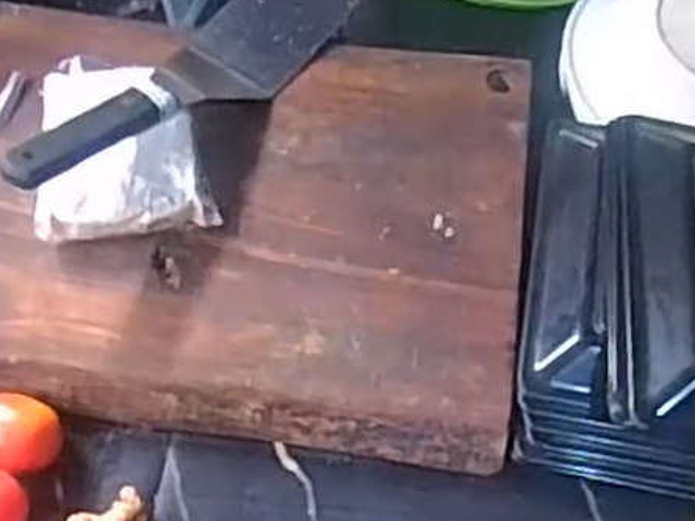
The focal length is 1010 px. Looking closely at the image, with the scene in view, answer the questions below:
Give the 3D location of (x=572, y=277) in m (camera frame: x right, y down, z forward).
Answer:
(0.123, 0.009, 0.557)

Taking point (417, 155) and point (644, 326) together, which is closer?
point (644, 326)

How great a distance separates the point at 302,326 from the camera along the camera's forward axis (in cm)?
56.5

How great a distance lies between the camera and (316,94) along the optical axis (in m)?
0.661

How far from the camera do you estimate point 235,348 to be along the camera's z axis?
0.557 meters

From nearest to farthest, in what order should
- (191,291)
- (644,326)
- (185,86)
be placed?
(644,326), (191,291), (185,86)

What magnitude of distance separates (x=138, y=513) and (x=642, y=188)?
32.0 centimetres

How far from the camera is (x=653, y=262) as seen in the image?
0.529 metres

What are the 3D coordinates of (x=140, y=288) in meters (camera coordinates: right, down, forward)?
(-0.118, 0.016, 0.574)

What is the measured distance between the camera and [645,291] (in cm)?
52.3

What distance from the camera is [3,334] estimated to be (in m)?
0.561

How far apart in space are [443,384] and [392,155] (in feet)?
0.530

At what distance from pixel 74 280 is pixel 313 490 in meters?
0.180

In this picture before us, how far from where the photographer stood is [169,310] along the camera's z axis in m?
0.568

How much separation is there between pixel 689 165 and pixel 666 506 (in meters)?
0.184

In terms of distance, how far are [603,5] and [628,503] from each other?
1.122 feet

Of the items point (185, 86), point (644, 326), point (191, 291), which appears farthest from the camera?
point (185, 86)

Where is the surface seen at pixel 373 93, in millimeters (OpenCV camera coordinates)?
(17, -111, 668)

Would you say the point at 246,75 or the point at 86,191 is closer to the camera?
the point at 86,191

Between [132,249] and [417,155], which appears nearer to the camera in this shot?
[132,249]

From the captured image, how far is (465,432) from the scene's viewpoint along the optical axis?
0.544 m

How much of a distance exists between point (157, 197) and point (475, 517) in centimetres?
25.3

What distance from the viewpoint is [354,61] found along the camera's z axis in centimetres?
68.0
